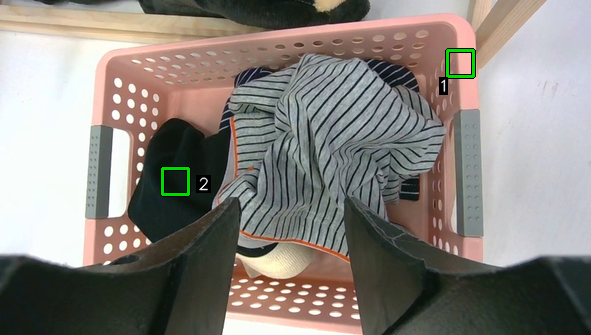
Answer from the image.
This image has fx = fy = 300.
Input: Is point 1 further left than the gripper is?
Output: no
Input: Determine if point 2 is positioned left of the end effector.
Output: yes
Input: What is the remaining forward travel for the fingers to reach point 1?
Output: around 4 inches
